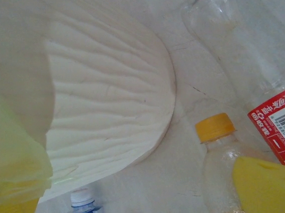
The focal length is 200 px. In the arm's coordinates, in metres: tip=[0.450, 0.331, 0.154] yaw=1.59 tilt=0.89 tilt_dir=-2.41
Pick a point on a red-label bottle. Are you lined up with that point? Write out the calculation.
Red-label bottle: pixel (276, 123)
Spot straight below the gripper: (209, 149)
Offset right in the image ≈ 0.051 m
Offset up in the image ≈ 0.020 m
Image right, in the arm's axes = (cos(yaw), sin(yaw)) = (cos(1.59), sin(1.59)) = (-0.019, 1.000)
Image up, in the arm's axes = (-sin(yaw), cos(yaw)) = (-1.000, -0.019)
Move = offset right * image right + offset up * image up = 0.051 * (-0.019, 1.000) + 0.020 * (-1.000, -0.019) = (-0.021, 0.051) m
New position = tip + move = (0.450, 0.331) + (-0.021, 0.051) = (0.429, 0.382) m
Distance to move = sqrt((-0.021)^2 + 0.051^2) = 0.055 m
Lined up (within 0.02 m)? 0.055 >= 0.02, so no
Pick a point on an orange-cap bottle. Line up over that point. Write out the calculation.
Orange-cap bottle: pixel (216, 127)
Spot straight below the gripper: (209, 149)
Offset right in the image ≈ 0.008 m
Offset up in the image ≈ 0.019 m
Image right, in the arm's axes = (cos(yaw), sin(yaw)) = (cos(1.59), sin(1.59)) = (-0.019, 1.000)
Image up, in the arm's axes = (-sin(yaw), cos(yaw)) = (-1.000, -0.019)
Move = offset right * image right + offset up * image up = 0.008 * (-0.019, 1.000) + 0.019 * (-1.000, -0.019) = (-0.019, 0.008) m
New position = tip + move = (0.450, 0.331) + (-0.019, 0.008) = (0.431, 0.339) m
Distance to move = sqrt((-0.019)^2 + 0.008^2) = 0.021 m
Lined up already (within 0.02 m)? 0.021 >= 0.02, so no
